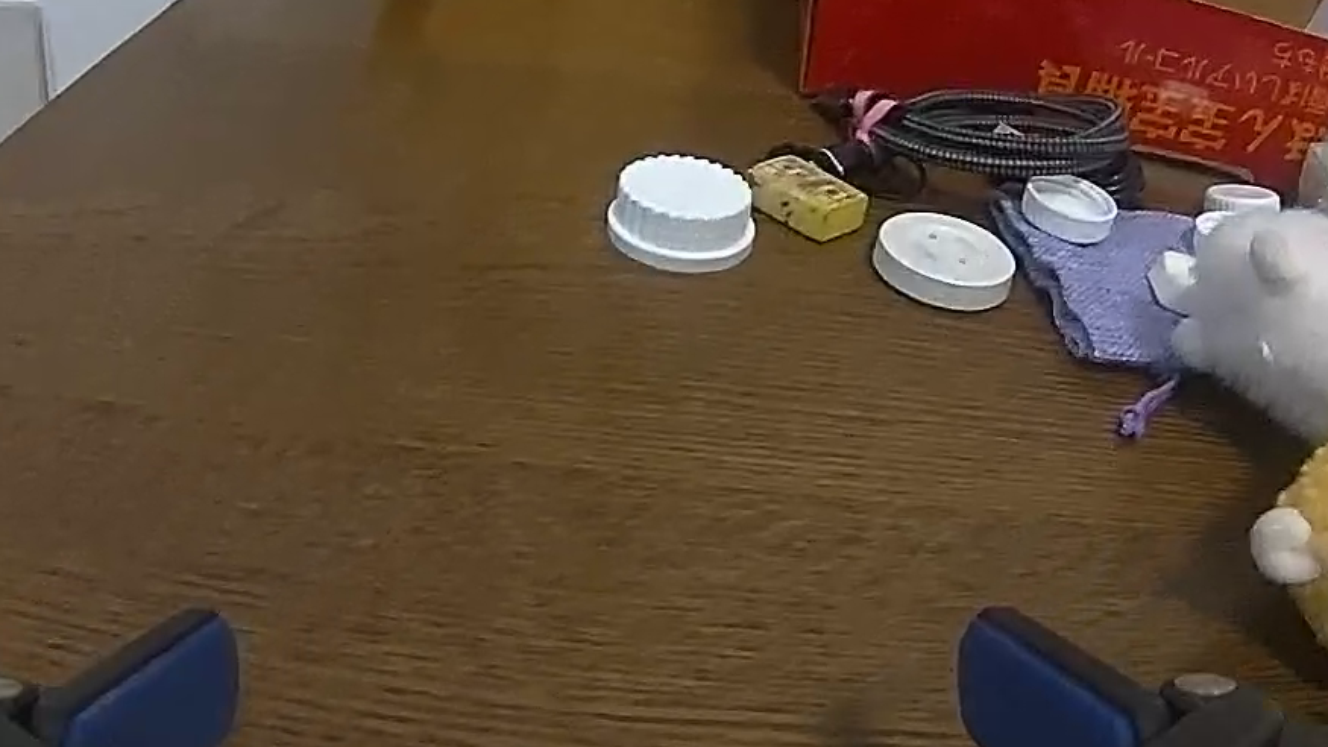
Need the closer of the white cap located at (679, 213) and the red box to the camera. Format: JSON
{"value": "white cap"}

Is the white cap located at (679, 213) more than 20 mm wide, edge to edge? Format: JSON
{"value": true}

